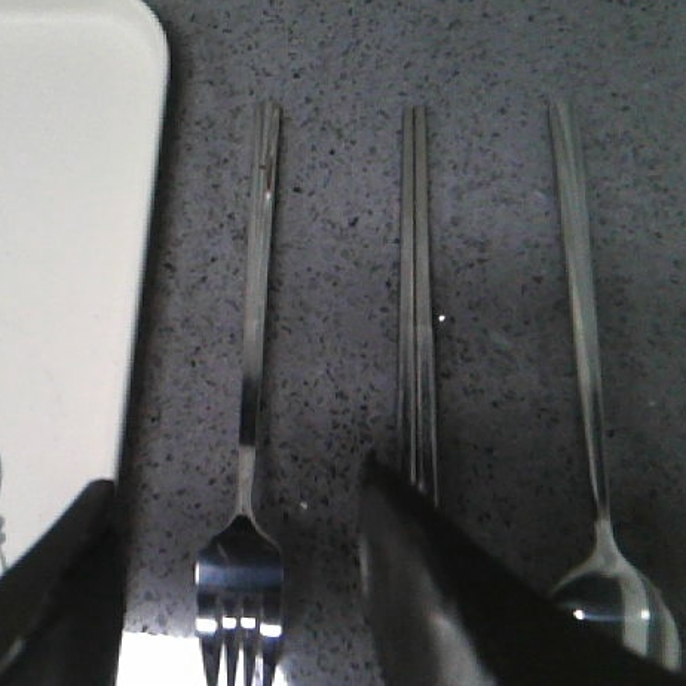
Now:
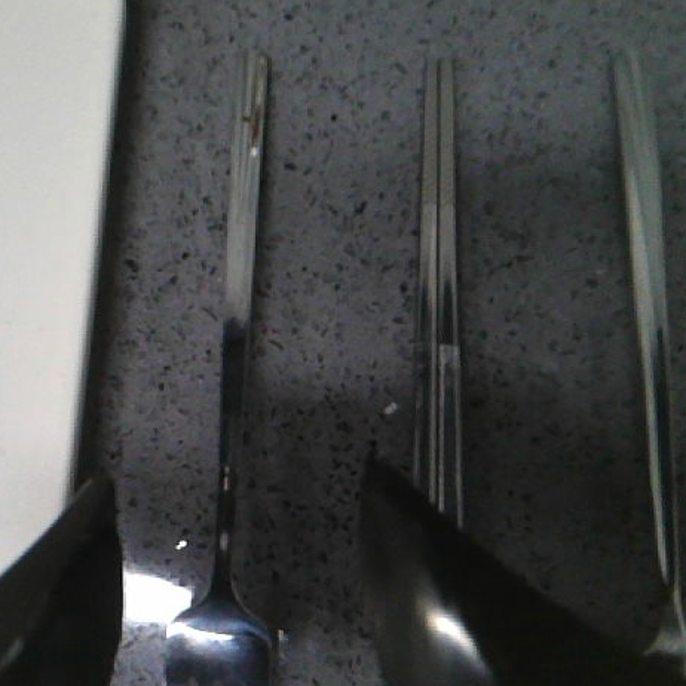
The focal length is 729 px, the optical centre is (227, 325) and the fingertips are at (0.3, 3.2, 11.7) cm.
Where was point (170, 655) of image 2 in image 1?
[199, 582]
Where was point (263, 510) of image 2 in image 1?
[276, 462]
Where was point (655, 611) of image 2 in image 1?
[594, 539]
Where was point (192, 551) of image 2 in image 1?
[217, 496]
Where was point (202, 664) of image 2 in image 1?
[227, 586]
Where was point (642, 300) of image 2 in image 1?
[576, 292]
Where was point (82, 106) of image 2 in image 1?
[133, 144]
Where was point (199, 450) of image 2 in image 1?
[224, 414]
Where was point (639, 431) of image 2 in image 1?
[578, 396]
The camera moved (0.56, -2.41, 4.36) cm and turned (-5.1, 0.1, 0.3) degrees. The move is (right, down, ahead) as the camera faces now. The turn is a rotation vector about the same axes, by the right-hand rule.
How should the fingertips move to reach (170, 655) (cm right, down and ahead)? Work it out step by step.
In image 1: (199, 582)
Lens distortion: small
With the camera's turn undone = (199, 582) rotated by (5.1, -0.1, -0.3) degrees = (200, 511)
Parallax in y = 511 - 655 = -144 px
Pixels from centre = 511 - 325 = 186 px
Depth = (focal length × move down - pixels from centre × move ahead) / parallax = (729 × (-2.41) - 186 × 4.36) / (-144) = (-1756.89 - 810.96) / (-144) = -2567.85 / (-144) = 17.8 cm
Right of the camera = (x - centre x) × depth / focal length = (170 - 227) × 17.8 / 729 = -1.4 cm
Down from the camera = (y - centre y) × depth / focal length = (655 - 325) × 17.8 / 729 = 8.1 cm
Offset = (right, down, depth) - fingertips = (-1.4, 8.1, 17.8) - (0.3, 3.2, 11.7) = (-1.7, 4.9, 6.1) cm
Between the fingers? no
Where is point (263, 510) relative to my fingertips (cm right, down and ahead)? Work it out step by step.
In image 1: (276, 462)
Lens distortion: small
With the camera's turn undone = (276, 462) rotated by (5.1, -0.1, -0.3) degrees = (275, 395)
Parallax in y = 395 - 510 = -115 px
Pixels from centre = 395 - 325 = 70 px
Depth = (focal length × move down - pixels from centre × move ahead) / parallax = (729 × (-2.41) - 70 × 4.36) / (-115) = (-1756.89 - 305.2) / (-115) = -2062.09 / (-115) = 17.9 cm
Right of the camera = (x - centre x) × depth / focal length = (263 - 227) × 17.9 / 729 = 0.9 cm
Down from the camera = (y - centre y) × depth / focal length = (510 - 325) × 17.9 / 729 = 4.5 cm
Offset = (right, down, depth) - fingertips = (0.9, 4.5, 17.9) - (0.3, 3.2, 11.7) = (0.6, 1.3, 6.2) cm
Between the fingers? no
